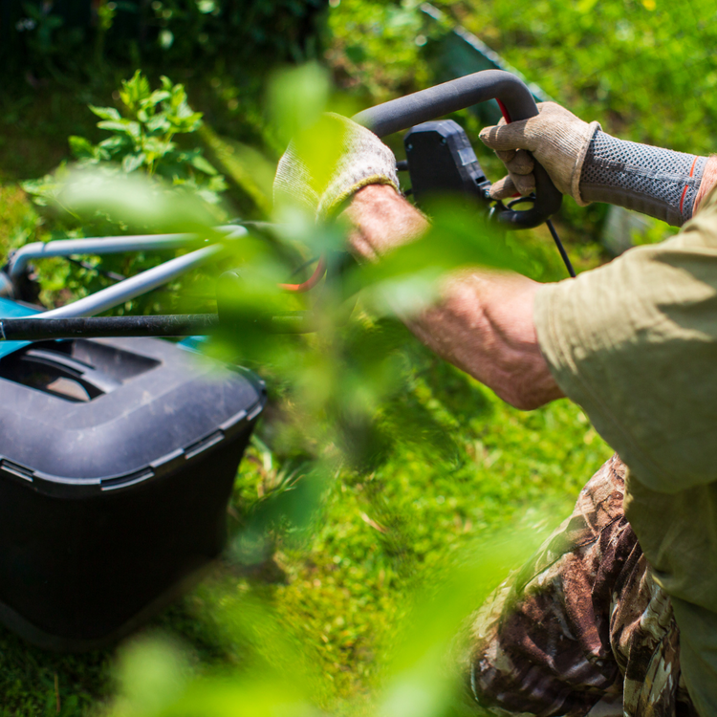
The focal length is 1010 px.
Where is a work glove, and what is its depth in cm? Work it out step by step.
Position in the image: (333, 166)
Edge pixels: (273, 188), (386, 146)
Span in the image = √((386 - 273)² + (188 - 146)²) = 121 px
True span ≈ 12.0 cm
Depth = focal length × true span / span in the image = 1010 × 12.0 / 121 = 100.2 cm
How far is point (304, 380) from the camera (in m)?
1.009
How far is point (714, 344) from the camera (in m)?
1.001
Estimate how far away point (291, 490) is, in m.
1.001
